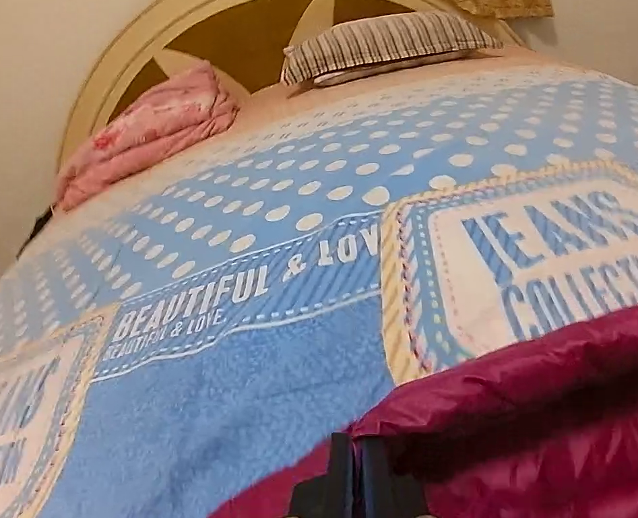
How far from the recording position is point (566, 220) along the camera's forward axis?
0.320 meters

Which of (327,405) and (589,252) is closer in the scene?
(327,405)

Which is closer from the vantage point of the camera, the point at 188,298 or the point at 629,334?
the point at 629,334

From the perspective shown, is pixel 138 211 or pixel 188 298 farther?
pixel 138 211

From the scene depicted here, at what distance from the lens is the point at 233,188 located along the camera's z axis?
24.45 inches

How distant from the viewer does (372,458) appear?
0.316 ft

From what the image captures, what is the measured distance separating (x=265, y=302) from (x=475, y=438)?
0.231 metres

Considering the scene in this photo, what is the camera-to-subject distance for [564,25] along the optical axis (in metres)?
1.322

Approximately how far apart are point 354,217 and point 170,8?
4.417 feet

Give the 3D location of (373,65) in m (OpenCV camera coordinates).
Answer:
(0.144, -0.569, 1.104)

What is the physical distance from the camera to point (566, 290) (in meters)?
0.254

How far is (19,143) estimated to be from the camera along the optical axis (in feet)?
4.758

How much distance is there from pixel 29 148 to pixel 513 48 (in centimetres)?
193.8

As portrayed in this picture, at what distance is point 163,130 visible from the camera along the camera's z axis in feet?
3.460

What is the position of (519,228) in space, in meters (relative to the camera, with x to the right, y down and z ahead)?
(0.171, -0.032, 0.329)

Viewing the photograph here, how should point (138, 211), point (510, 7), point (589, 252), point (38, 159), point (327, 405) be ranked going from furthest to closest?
point (38, 159), point (510, 7), point (138, 211), point (589, 252), point (327, 405)

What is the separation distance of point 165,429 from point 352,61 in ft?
3.659

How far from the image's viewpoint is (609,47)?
133.3cm

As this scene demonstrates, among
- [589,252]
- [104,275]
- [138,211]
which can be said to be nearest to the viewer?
[589,252]

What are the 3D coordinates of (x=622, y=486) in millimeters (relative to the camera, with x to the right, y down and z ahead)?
(125, 87, 116)

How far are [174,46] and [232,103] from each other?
0.383 metres

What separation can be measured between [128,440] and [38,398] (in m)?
0.178

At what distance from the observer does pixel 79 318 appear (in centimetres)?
45.4
